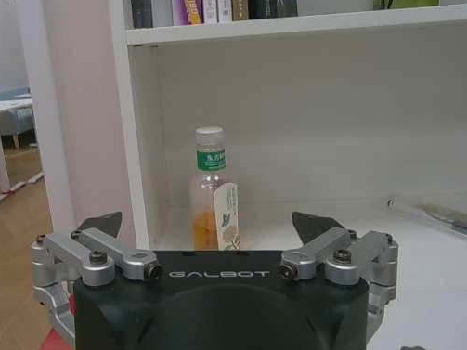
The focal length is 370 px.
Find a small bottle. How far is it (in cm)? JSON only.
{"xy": [213, 195], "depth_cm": 51.2}
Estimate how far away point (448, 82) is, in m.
0.673
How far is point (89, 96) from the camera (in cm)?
73.2
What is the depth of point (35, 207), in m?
2.787
